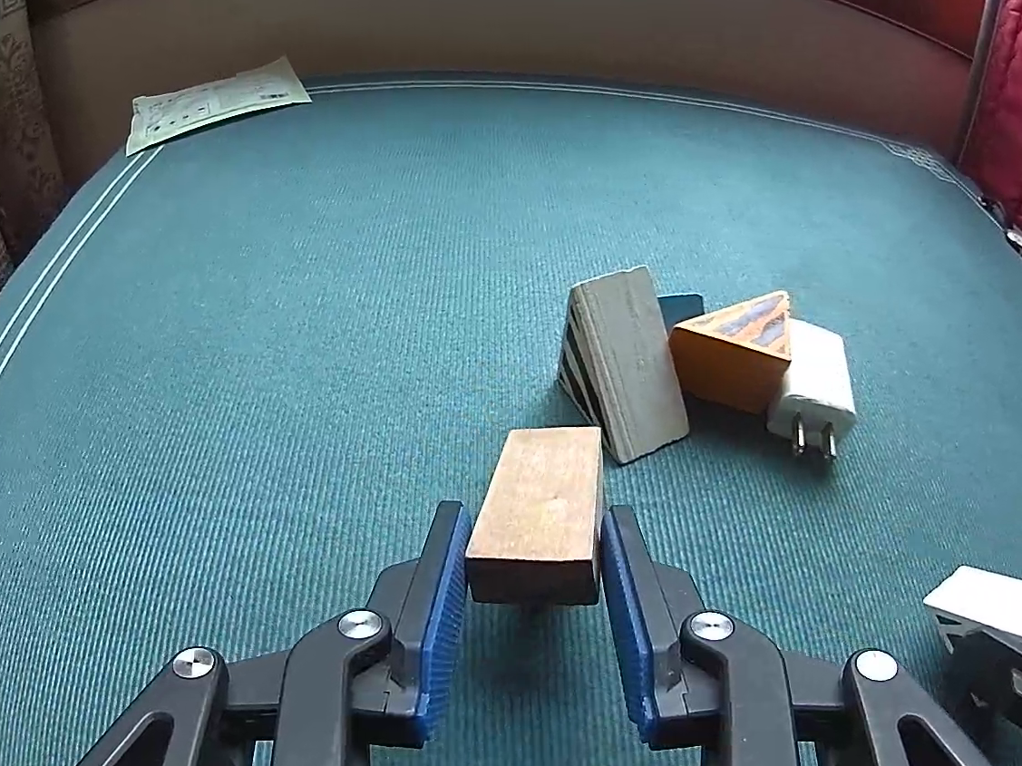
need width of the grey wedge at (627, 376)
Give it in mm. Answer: I'd put it at 36 mm.
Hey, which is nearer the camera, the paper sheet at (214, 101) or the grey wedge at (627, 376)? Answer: It's the grey wedge.
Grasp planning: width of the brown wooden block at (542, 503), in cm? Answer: Something like 2.7 cm.
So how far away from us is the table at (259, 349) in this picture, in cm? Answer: About 19.2 cm from the camera.
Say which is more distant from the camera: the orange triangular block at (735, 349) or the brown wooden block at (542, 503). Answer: It would be the orange triangular block.
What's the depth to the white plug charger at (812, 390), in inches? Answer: About 6.8 in.
